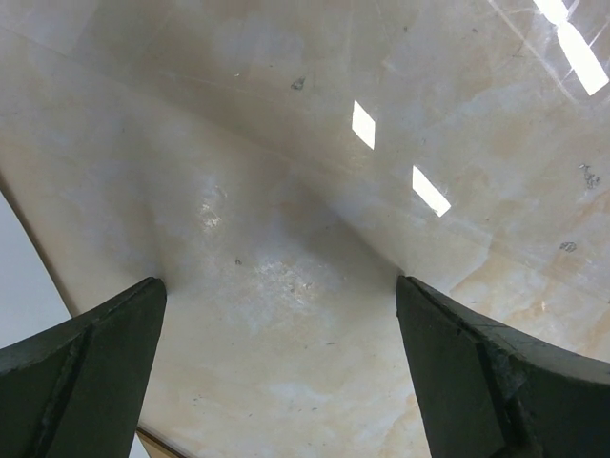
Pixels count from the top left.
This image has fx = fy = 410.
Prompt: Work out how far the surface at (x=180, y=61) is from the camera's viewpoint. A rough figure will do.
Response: approx. 12 cm

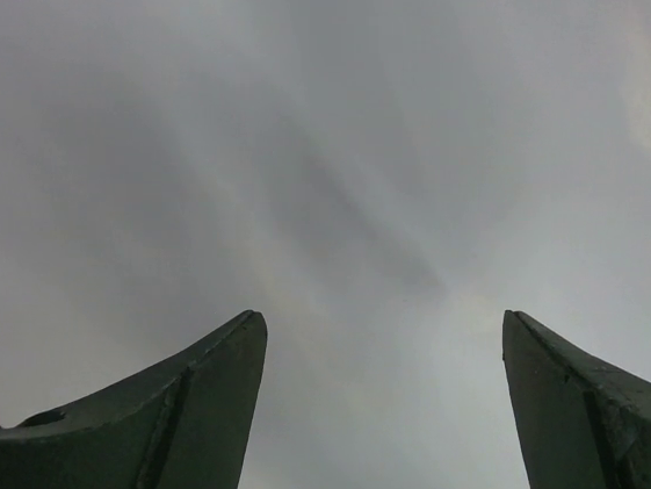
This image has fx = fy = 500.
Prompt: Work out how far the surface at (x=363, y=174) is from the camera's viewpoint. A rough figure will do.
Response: approx. 18 cm

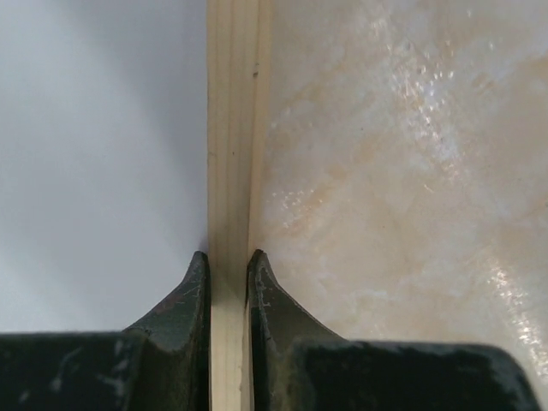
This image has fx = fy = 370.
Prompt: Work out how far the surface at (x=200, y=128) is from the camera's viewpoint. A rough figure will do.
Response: approx. 18 cm

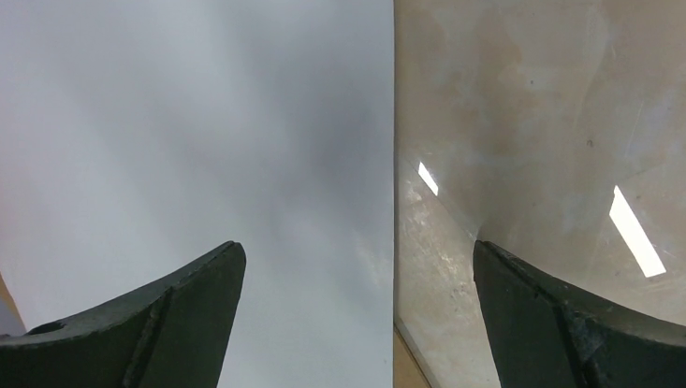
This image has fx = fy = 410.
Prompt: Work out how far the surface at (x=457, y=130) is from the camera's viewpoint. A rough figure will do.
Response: approx. 14 cm

